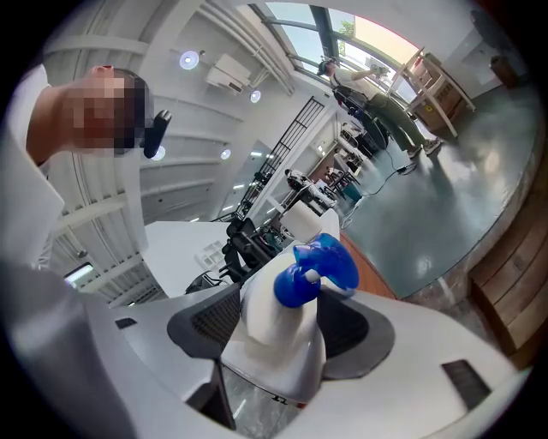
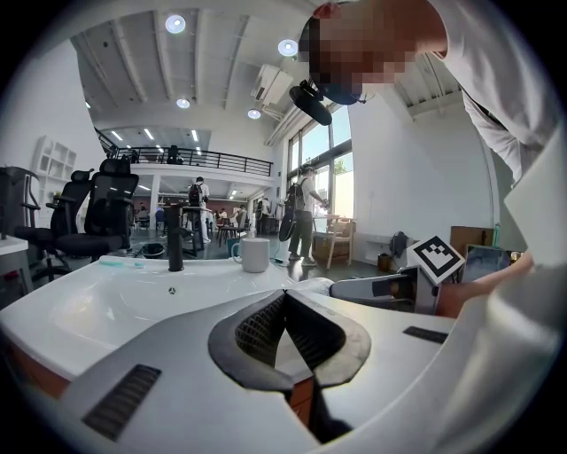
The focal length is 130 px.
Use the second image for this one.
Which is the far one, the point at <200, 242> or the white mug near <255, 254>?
the point at <200, 242>
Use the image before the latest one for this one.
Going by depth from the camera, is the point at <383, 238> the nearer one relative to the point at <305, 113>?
yes
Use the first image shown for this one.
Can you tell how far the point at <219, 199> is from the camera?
854 cm
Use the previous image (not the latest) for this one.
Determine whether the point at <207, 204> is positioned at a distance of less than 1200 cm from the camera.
yes
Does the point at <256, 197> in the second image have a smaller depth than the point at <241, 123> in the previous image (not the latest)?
no
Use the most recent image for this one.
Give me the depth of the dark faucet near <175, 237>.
32 cm
